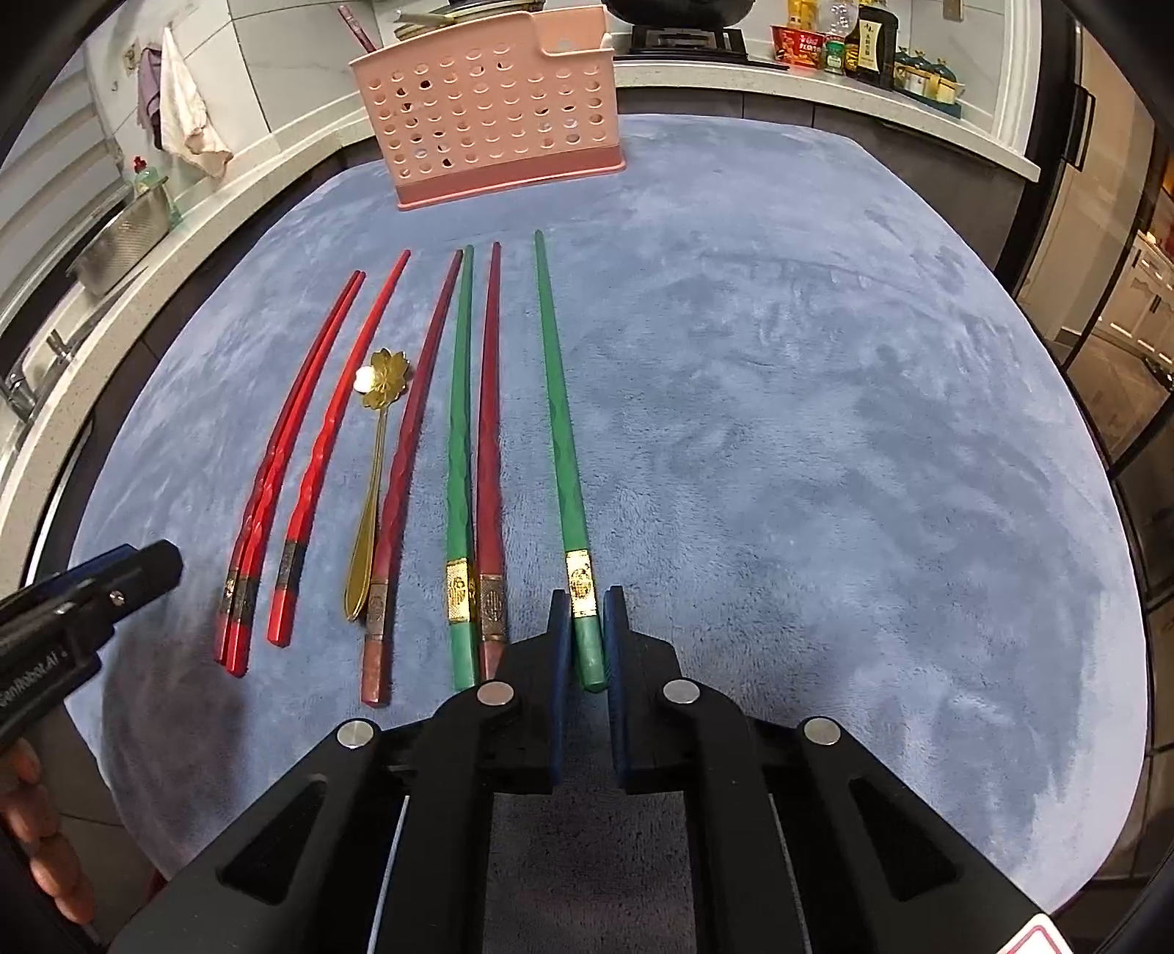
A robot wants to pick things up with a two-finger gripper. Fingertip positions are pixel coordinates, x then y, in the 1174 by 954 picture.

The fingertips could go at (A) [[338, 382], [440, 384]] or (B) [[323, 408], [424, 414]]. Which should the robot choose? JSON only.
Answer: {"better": "A", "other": "slips"}

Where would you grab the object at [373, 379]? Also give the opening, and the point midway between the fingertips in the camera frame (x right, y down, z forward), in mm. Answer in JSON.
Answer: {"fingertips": [[353, 379], [424, 382]], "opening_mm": 41, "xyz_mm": [-88, -49, 180]}

